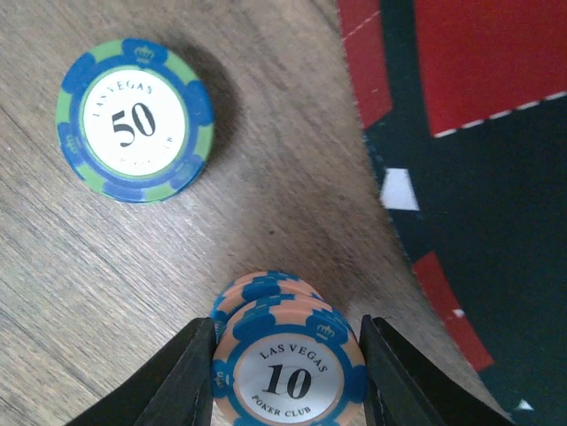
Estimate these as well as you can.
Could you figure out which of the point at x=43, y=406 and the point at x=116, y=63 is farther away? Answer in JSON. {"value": "point at x=43, y=406"}
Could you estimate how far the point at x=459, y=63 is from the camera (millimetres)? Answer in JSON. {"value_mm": 91}
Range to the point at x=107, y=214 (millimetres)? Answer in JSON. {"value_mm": 106}
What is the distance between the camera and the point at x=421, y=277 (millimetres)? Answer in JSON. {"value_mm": 105}
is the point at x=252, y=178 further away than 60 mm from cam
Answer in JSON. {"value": true}
